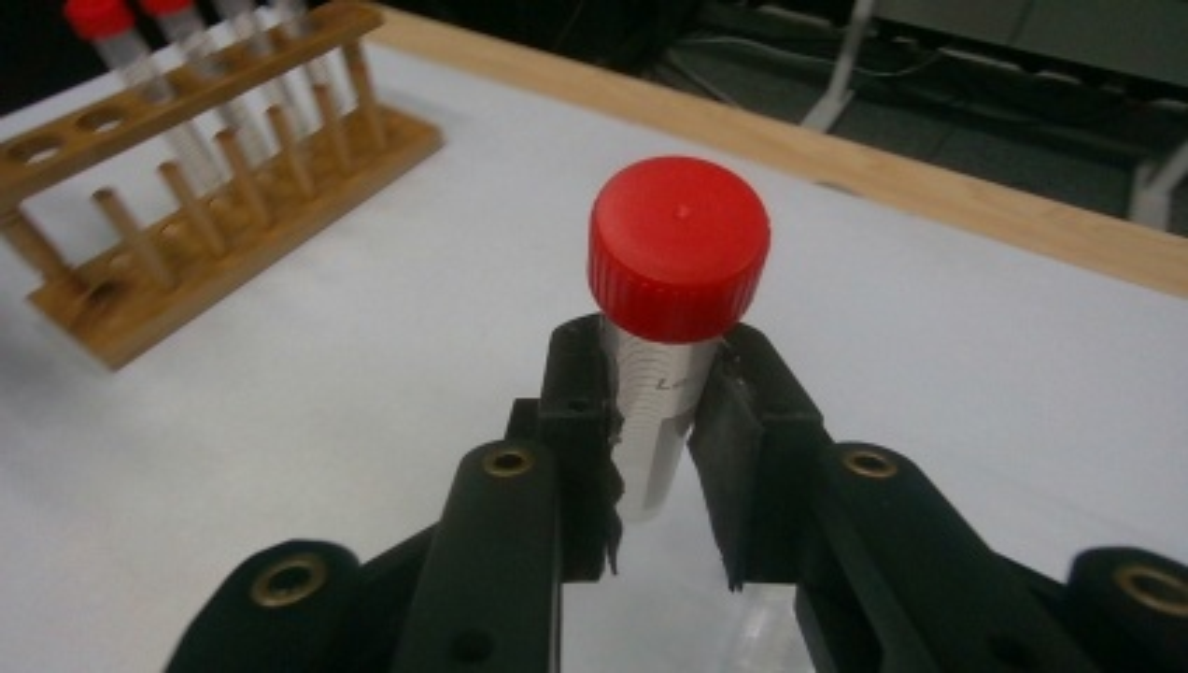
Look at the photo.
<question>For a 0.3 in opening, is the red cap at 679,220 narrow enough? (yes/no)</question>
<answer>No.</answer>
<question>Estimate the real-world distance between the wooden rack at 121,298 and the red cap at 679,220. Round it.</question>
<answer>14 in.</answer>
